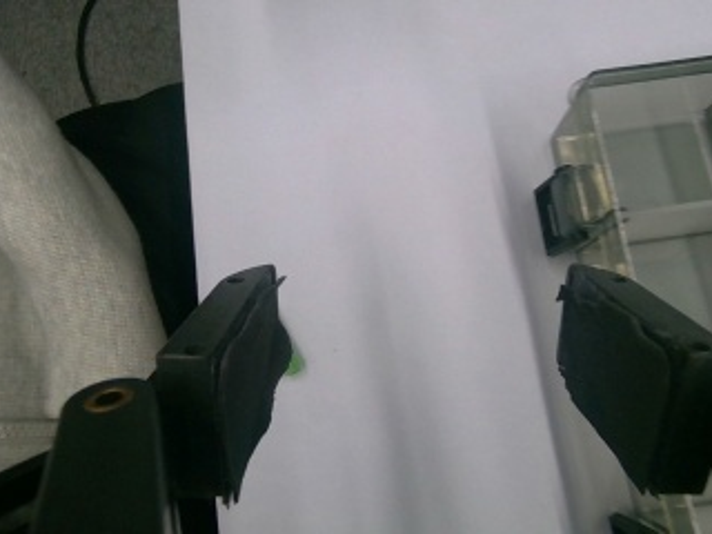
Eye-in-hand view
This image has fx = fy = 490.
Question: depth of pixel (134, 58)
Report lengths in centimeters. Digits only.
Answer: 93.3

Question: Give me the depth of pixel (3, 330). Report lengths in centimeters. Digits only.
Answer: 22.7

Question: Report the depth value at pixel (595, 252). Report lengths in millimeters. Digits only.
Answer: 154

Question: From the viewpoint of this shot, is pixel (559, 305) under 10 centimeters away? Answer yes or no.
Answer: No.

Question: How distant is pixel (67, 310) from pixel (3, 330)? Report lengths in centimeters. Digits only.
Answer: 4.8

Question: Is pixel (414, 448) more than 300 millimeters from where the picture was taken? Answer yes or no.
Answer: No.

